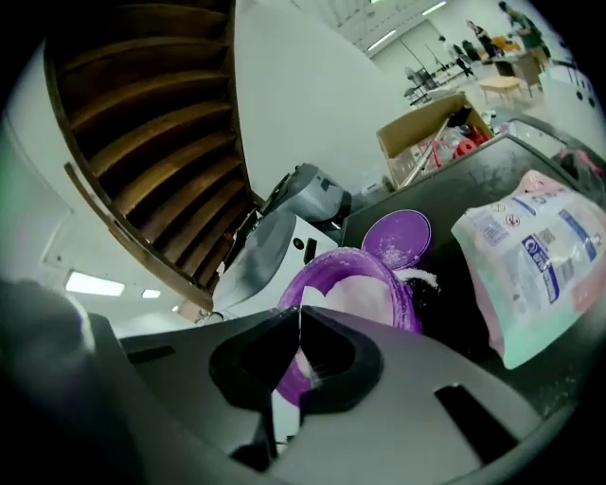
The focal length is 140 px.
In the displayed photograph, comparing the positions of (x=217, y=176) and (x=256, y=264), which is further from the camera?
(x=217, y=176)

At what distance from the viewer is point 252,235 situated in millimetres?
501

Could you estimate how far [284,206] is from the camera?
0.971m

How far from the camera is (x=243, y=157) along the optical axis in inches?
53.17

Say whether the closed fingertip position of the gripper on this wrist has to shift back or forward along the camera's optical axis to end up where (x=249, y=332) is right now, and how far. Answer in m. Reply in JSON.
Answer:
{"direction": "back", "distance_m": 0.042}

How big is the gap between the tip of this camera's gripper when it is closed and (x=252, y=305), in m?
0.400

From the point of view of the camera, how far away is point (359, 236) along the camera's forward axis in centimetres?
40.3

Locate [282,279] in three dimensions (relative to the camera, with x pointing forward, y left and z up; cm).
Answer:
(44.7, 6.3, -14.0)

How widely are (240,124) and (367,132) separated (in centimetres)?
115.4

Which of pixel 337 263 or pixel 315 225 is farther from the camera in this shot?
pixel 315 225

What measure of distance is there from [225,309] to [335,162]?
4.628 feet

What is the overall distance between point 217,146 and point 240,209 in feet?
2.676

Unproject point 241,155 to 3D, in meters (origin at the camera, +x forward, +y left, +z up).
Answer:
(1.332, 0.638, 0.855)

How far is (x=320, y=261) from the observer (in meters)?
0.190

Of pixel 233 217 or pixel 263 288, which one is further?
pixel 233 217

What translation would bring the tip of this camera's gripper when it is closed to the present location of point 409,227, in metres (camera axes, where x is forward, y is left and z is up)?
(0.160, -0.239, 0.072)

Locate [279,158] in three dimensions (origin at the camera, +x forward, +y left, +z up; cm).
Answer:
(134.1, 22.7, 79.2)

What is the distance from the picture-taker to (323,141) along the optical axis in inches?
44.84

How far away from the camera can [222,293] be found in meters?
0.483

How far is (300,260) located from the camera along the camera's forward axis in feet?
1.697

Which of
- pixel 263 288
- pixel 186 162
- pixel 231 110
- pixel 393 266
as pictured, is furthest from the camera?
pixel 231 110

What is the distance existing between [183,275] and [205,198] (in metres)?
0.739

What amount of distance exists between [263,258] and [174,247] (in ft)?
3.428

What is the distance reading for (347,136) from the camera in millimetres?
1062

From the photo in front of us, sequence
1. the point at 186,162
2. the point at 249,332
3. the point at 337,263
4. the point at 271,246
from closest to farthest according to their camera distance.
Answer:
the point at 249,332
the point at 337,263
the point at 271,246
the point at 186,162

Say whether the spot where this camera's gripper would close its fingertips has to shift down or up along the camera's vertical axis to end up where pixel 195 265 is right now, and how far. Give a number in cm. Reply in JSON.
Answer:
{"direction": "down", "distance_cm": 23.0}

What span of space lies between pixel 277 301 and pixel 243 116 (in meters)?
1.507
